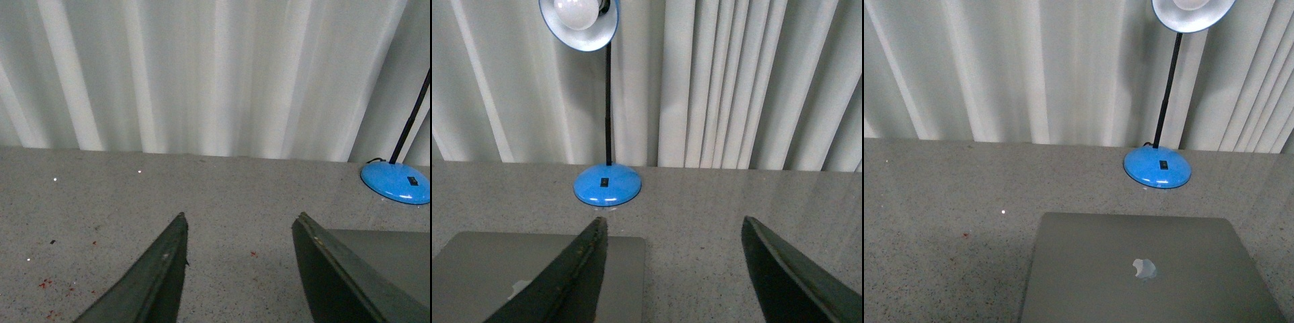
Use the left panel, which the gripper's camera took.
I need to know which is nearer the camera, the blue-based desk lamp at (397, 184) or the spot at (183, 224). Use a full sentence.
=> Comparing the blue-based desk lamp at (397, 184) with the spot at (183, 224), the nearer to the camera is the spot at (183, 224).
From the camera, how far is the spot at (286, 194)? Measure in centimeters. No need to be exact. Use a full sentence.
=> The z-distance from the camera to the spot at (286, 194) is 53cm.
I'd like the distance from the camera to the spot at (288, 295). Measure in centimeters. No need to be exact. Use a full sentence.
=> The estimated depth of the spot at (288, 295) from the camera is 34cm.
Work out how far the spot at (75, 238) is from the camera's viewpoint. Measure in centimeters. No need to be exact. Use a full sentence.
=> The camera sees the spot at (75, 238) at a depth of 41cm.
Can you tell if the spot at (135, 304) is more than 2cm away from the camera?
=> Yes.
